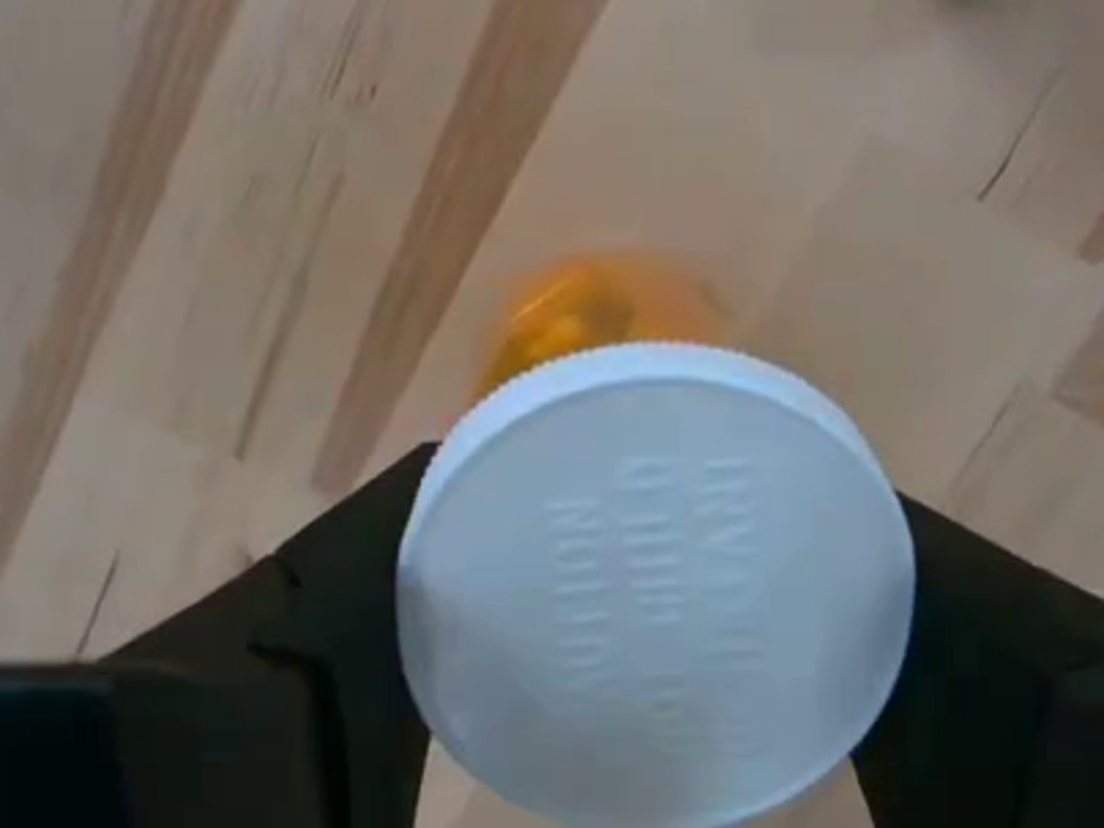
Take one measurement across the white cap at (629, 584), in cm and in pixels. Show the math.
Physical size: about 4.4 cm
Endpoints: (400, 584), (914, 584)
Size in the image = 914 - 400 = 514 px
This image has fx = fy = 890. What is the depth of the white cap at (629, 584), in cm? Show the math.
Distance from the camera = focal length * physical size / size in the image = 890 * 4.4 / 514 = 7.6 cm
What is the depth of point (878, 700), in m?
0.08
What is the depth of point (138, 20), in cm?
11.7
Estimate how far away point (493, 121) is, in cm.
12.5
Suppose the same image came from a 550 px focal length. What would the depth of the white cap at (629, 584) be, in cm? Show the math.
Distance from the camera = focal length * physical size / size in the image = 550 * 4.4 / 514 = 4.7 cm
